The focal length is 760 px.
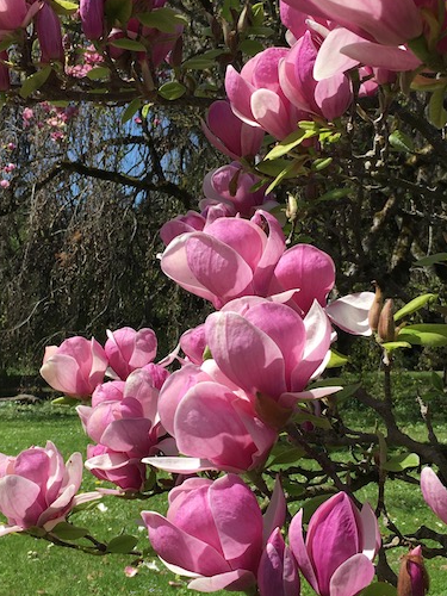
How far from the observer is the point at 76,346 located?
1136 mm

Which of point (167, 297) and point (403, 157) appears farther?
point (167, 297)

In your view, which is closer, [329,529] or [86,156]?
[329,529]

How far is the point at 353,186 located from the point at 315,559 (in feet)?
3.24

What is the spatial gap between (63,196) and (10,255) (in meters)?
1.35

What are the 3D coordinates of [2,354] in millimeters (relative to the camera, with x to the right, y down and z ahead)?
(-3063, 786, 10517)

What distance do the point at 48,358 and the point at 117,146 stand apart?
6.54 m

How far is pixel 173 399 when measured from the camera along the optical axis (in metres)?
0.67

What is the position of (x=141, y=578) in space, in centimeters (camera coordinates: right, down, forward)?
(-47, 161, 438)

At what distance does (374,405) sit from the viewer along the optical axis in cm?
92

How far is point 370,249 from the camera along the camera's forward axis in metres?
2.50

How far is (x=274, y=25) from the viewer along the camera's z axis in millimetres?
3133

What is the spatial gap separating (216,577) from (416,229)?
17.4ft

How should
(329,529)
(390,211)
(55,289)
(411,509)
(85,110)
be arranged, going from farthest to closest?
1. (55,289)
2. (85,110)
3. (411,509)
4. (390,211)
5. (329,529)

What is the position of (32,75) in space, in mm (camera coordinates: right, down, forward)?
(-268, -313, 1058)

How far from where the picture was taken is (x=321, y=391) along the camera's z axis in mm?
610

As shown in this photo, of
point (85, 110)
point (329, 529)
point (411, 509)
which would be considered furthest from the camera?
point (85, 110)

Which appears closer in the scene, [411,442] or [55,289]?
[411,442]

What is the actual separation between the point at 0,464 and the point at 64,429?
862cm

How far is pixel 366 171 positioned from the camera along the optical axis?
47.7 inches

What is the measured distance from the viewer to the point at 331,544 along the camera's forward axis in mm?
576

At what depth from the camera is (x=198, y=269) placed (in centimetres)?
70

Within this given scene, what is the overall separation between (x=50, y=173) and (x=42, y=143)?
1.67 ft
